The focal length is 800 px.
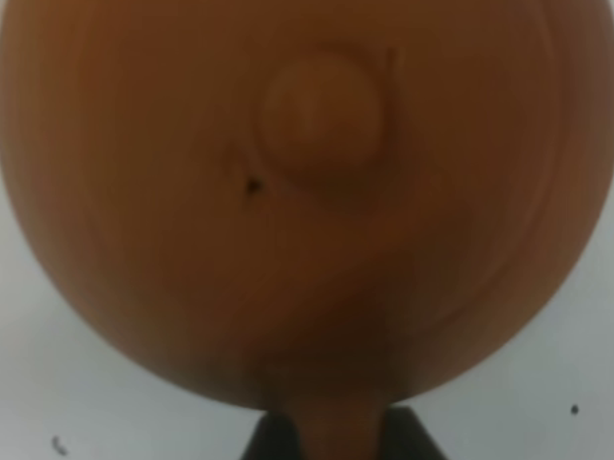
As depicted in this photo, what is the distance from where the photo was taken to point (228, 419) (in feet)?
0.75

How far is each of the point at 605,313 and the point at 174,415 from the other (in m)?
0.15

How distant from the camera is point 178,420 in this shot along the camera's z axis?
0.735 ft

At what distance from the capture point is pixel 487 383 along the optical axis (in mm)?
256

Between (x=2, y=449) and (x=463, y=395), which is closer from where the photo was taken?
(x=2, y=449)

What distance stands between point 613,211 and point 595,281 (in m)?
0.02

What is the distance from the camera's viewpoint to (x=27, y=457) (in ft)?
0.69

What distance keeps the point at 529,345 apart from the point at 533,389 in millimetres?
15

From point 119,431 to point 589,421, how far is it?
15.4 cm

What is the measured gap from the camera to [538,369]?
263 millimetres

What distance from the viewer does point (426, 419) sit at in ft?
0.82

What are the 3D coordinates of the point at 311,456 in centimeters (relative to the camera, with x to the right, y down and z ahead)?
(0.1, 2.9, 10.2)

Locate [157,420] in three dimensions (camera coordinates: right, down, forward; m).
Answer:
(-0.041, 0.053, 0.222)

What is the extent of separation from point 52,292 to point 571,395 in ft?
0.55

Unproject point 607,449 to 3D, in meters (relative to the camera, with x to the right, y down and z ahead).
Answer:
(0.101, 0.074, 0.273)

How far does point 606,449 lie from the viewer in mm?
272

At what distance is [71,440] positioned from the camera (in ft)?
0.70

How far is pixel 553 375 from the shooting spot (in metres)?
0.27

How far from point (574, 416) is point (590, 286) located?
0.04m
